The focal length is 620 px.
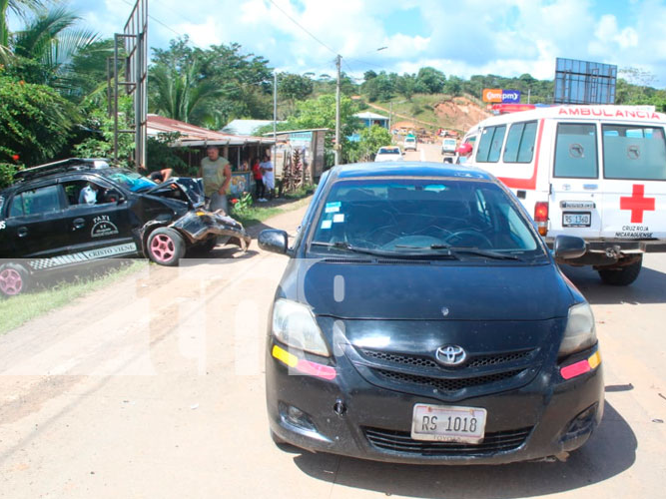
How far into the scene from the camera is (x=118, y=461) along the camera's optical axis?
3638mm

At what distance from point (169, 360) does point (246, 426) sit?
157 centimetres

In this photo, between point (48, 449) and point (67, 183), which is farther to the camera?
point (67, 183)

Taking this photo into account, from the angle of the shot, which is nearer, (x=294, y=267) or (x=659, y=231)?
(x=294, y=267)

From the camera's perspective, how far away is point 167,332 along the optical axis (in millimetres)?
6257

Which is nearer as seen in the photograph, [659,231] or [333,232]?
[333,232]

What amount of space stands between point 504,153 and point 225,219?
451 centimetres

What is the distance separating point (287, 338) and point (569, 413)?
1.53 metres

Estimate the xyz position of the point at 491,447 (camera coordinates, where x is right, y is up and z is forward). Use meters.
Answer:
(0.81, -1.00, 3.17)

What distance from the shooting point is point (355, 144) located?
4609cm

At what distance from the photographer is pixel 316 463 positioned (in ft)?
11.9

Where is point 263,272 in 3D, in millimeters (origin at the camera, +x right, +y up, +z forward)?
(-1034, -347, 9241)

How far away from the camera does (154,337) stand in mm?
6096

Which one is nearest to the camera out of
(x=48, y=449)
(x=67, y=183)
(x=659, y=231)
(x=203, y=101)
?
(x=48, y=449)

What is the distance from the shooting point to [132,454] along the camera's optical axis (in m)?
3.72

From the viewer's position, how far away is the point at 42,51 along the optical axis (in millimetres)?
13721

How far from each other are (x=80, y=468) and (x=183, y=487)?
669 mm

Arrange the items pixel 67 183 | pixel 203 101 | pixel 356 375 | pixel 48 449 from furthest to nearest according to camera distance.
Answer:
pixel 203 101 → pixel 67 183 → pixel 48 449 → pixel 356 375

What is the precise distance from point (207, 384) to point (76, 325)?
2.43 meters

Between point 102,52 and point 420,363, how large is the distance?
14212 mm

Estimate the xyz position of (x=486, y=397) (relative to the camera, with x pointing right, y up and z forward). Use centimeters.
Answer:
(76, -73, 308)

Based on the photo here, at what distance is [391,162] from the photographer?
227 inches

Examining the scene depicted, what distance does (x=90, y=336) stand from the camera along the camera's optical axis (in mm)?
6174
